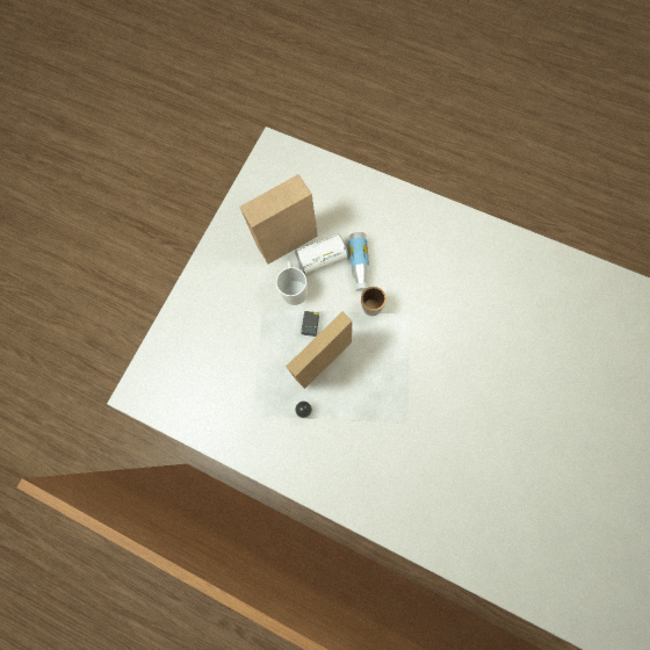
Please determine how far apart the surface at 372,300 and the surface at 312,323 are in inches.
6.4 inches.
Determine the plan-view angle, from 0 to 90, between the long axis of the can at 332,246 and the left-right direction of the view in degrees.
21 deg.
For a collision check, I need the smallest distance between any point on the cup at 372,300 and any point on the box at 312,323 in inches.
4.2 inches.
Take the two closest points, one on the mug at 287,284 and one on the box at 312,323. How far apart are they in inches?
1.0 inches.
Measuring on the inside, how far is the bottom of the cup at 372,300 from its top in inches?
2.7 inches.
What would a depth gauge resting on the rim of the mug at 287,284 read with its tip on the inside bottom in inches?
3.2 inches.
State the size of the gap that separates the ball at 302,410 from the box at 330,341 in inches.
1.2 inches.
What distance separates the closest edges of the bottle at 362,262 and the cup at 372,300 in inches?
0.6 inches.
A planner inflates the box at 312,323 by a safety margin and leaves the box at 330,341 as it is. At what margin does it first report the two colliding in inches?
1.7 inches.
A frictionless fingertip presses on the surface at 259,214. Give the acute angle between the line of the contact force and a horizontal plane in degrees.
89 deg.
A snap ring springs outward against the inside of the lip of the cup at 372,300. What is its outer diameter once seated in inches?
2.0 inches.
